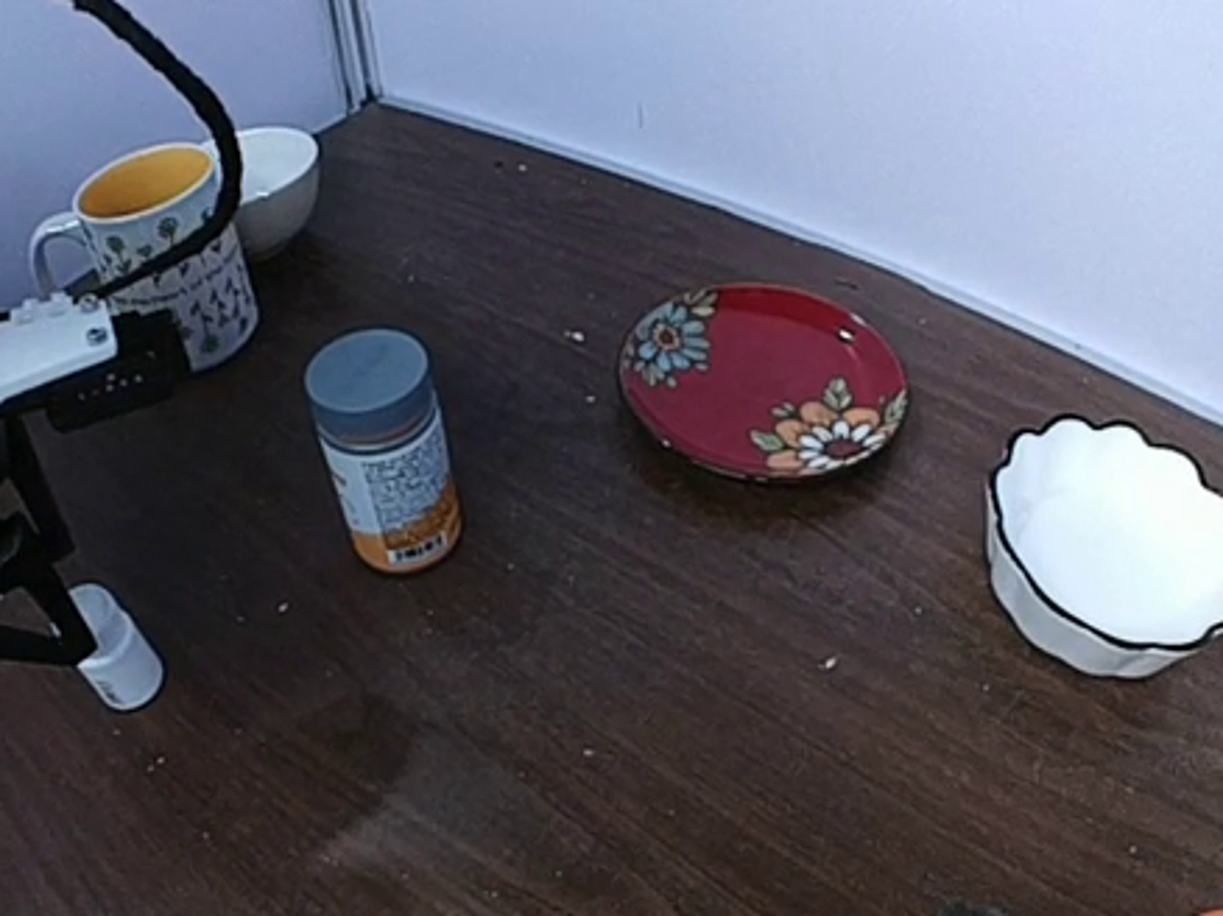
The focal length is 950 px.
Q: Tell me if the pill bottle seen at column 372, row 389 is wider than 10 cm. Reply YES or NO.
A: NO
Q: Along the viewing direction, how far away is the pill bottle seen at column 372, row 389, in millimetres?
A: 374 mm
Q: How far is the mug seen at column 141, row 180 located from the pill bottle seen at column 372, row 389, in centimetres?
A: 27.7 cm
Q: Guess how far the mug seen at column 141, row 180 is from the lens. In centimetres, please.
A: 52.9 cm
